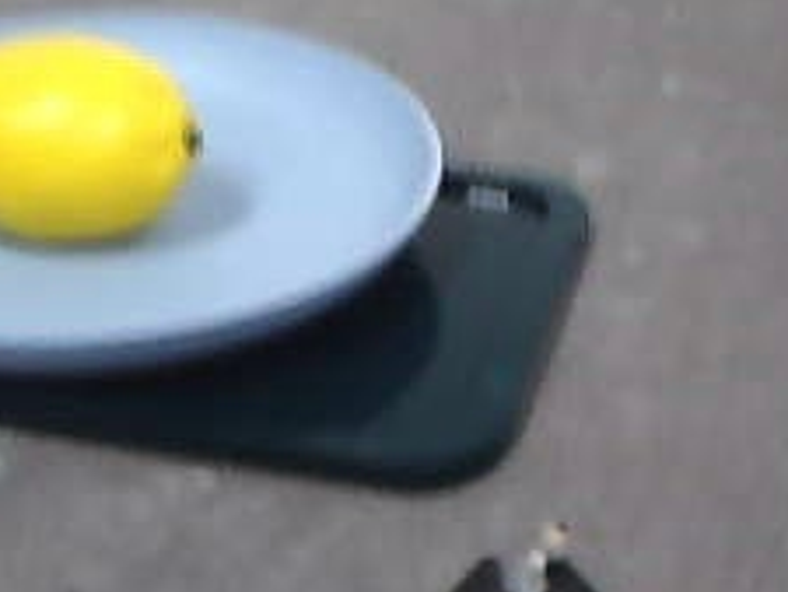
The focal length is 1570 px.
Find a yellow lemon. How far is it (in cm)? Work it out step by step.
Location: (64, 134)
Edge pixels: (57, 33), (57, 243)
Size in pixels = 243 - 33 = 210 px
Actual size ~ 5.7 cm
Depth = focal length * actual size / size in pixels = 1570 * 5.7 / 210 = 42.6 cm
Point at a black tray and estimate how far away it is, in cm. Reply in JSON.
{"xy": [429, 376], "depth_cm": 40.8}
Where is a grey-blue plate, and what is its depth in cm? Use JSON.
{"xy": [302, 208], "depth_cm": 46.7}
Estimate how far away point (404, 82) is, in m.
0.584
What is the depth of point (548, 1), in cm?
66.7
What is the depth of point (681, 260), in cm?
47.9
